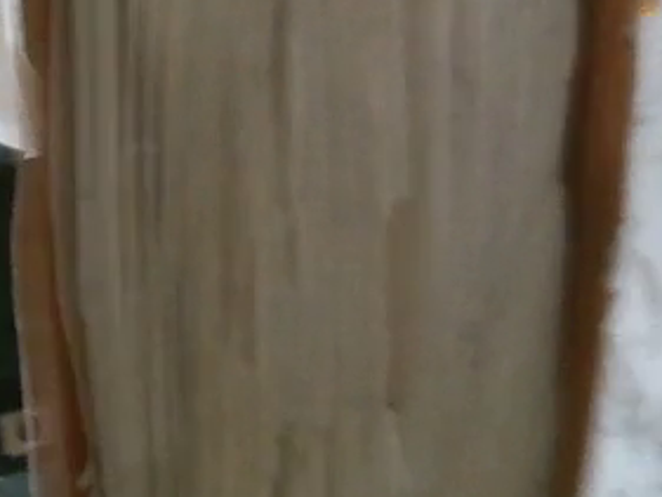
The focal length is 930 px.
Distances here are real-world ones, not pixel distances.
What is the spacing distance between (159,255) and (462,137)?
0.020 meters

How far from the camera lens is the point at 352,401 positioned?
5.9 centimetres

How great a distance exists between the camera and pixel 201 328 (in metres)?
0.058

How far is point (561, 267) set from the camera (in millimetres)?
58

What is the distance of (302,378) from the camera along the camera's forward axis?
5.9 cm

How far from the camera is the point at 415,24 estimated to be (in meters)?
0.054

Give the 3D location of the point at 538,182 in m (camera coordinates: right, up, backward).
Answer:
(0.013, 0.004, -0.056)

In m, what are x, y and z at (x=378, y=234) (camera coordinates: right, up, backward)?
(0.003, 0.001, -0.057)

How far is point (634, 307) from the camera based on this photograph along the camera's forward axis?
555 mm

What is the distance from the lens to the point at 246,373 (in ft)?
0.191

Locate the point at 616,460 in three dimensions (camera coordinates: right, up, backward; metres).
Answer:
(0.163, -0.121, -0.541)

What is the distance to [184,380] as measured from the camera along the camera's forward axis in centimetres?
5.8

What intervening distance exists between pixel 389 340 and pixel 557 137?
0.053 feet

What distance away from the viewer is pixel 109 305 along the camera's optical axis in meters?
0.057

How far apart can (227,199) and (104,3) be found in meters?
0.013
